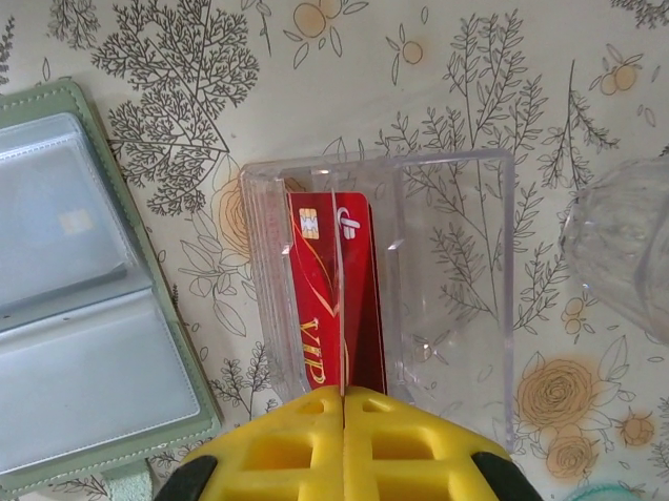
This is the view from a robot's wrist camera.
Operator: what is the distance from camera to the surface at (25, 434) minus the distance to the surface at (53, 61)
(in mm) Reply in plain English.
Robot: 26 millimeters, approximately.
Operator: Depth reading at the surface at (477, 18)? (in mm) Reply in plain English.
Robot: 162 millimeters or so.
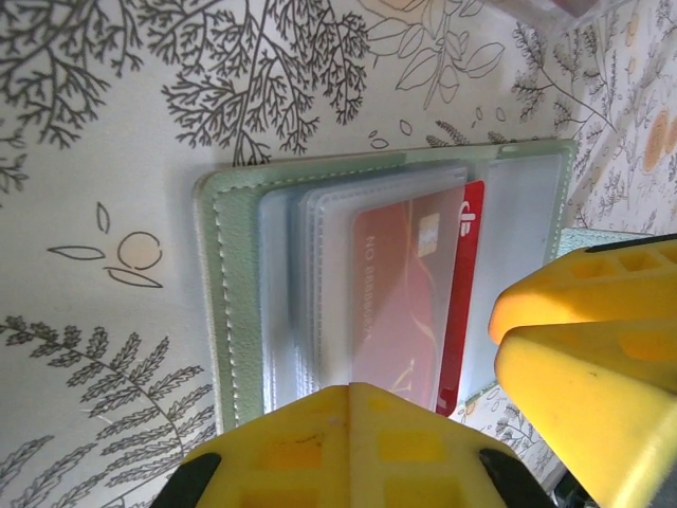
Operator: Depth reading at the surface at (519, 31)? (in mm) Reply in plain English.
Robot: 132 millimeters or so.
